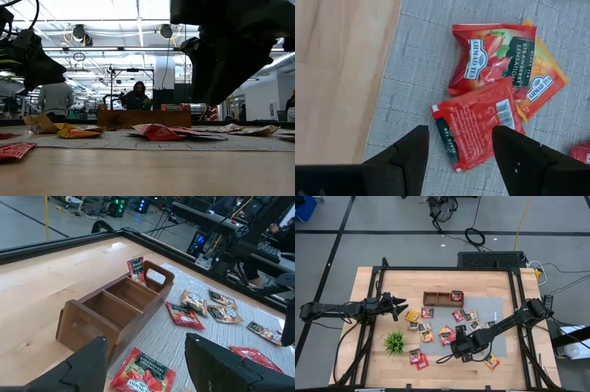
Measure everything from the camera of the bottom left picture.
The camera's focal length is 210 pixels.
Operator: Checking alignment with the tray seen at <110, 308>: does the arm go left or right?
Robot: Left for the tray seen at <110, 308>.
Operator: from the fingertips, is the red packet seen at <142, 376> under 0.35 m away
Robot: yes
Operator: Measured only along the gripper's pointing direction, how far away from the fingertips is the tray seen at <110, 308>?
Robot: The tray seen at <110, 308> is 7.3 in ahead.
